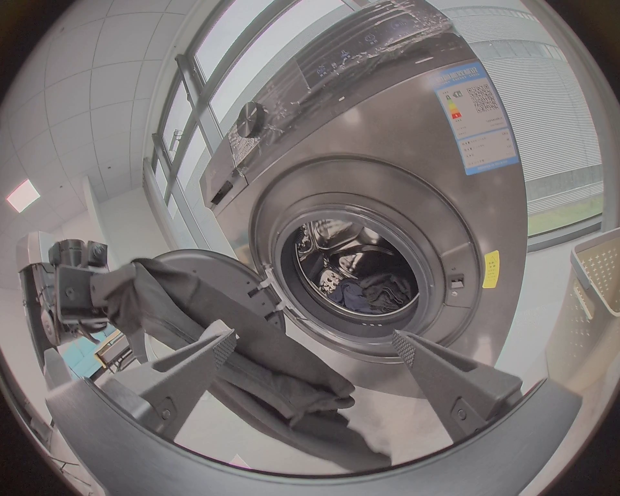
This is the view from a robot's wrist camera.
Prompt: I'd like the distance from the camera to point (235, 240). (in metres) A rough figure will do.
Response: The camera is separated from point (235, 240) by 0.42m.

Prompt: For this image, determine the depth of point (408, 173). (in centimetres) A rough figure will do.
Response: From where the picture was taken, point (408, 173) is about 16cm away.

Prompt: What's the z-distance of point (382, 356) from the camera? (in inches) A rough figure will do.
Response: The distance from the camera to point (382, 356) is 13in.

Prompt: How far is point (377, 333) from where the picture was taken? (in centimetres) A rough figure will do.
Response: The distance between the lens and point (377, 333) is 33cm.

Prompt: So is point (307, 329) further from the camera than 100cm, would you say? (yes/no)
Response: no

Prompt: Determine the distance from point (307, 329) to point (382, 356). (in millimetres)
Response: The segment joining point (307, 329) and point (382, 356) has a length of 216mm.

